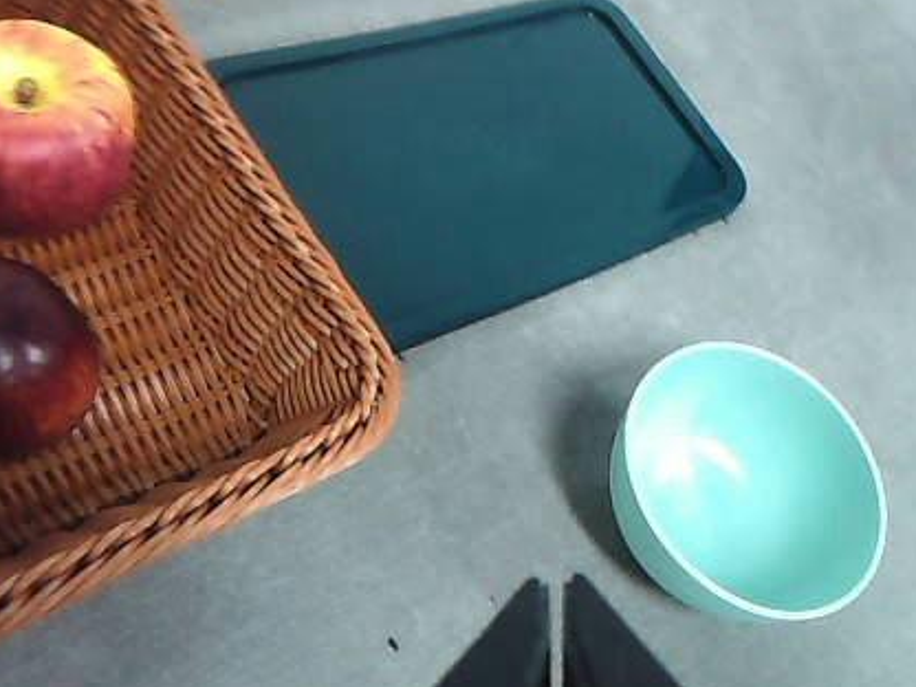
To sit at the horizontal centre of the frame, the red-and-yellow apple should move right.
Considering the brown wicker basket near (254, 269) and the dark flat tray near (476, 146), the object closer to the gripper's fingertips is the brown wicker basket.
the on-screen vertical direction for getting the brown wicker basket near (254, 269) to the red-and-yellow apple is up
